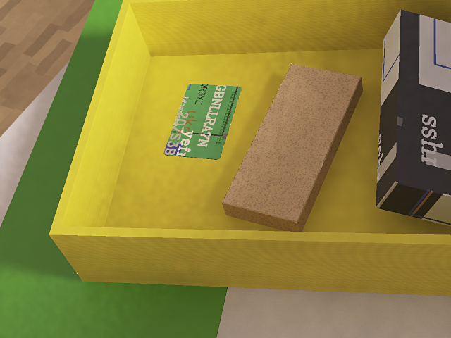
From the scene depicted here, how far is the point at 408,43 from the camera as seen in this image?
2.125ft

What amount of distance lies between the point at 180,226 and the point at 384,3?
0.867 ft

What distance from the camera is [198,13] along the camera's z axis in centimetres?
74.1

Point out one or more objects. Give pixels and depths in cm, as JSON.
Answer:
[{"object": "box", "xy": [294, 148], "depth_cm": 66.9}]

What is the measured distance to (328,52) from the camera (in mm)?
755

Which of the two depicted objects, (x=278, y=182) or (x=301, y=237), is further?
(x=278, y=182)

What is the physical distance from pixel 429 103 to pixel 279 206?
14.2cm

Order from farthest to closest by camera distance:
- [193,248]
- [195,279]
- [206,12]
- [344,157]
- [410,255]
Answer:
[206,12], [344,157], [195,279], [193,248], [410,255]

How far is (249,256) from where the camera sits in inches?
23.03

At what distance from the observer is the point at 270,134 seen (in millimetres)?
684

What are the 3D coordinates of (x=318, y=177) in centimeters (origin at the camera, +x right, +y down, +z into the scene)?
(7.6, 0.7, 65.0)

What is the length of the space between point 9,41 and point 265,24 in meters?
1.235

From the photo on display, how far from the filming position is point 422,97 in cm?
61.8

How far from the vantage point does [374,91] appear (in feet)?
2.345

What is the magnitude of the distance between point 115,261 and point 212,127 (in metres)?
0.169

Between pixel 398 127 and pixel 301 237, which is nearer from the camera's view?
pixel 301 237

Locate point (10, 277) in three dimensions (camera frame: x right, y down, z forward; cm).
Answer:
(-18.4, 9.3, 67.9)

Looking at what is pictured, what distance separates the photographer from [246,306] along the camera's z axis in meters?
0.619
